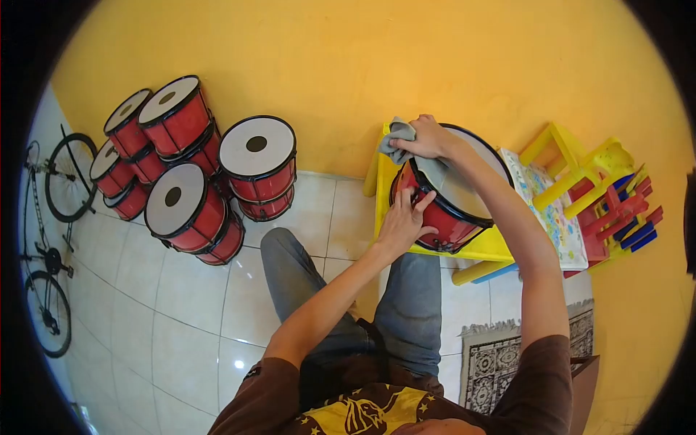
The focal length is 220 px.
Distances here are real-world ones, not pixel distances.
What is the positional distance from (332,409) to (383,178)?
547mm

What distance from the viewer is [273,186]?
731 millimetres

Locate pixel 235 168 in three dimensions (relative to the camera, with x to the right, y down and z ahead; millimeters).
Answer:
(-373, -164, 578)

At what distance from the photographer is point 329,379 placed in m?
0.357

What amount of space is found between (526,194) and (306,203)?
0.926 metres

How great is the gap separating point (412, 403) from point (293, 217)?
88.0 centimetres

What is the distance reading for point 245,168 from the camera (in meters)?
0.584

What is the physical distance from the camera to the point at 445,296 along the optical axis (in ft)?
2.922

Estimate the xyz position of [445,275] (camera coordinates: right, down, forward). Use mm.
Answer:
(375, 230, 923)

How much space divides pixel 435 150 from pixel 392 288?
1.244ft

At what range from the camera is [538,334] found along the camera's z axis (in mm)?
171

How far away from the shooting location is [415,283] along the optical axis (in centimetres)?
52.6

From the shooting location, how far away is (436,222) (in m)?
0.458

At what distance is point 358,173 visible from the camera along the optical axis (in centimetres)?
104.4

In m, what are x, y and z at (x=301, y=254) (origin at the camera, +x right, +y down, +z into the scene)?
(-0.161, 0.085, 0.593)

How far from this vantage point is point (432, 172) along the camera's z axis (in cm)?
38.8
